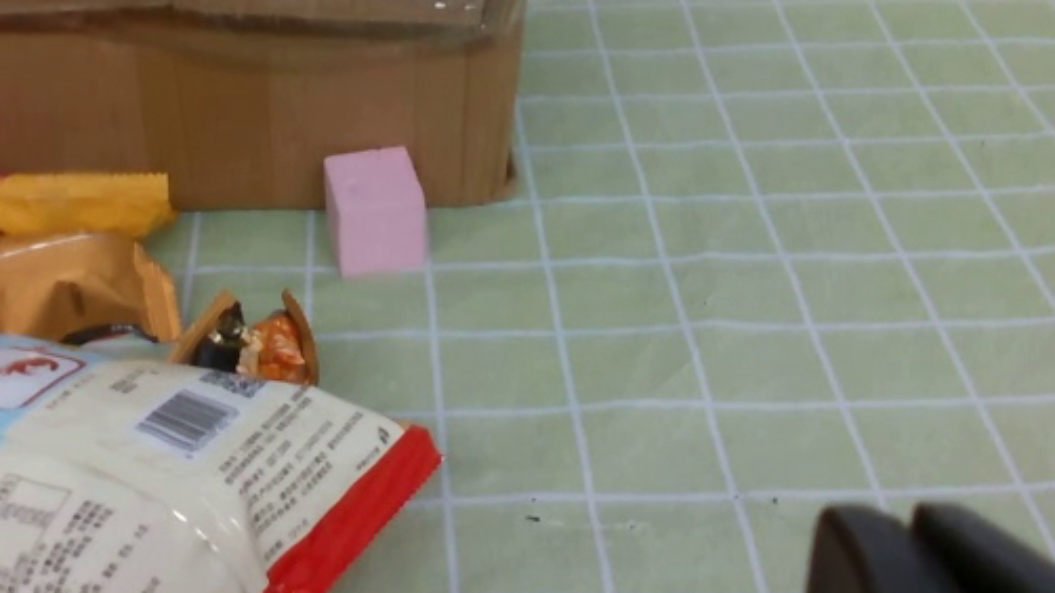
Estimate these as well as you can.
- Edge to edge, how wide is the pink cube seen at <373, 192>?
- Around 3.9 cm across.
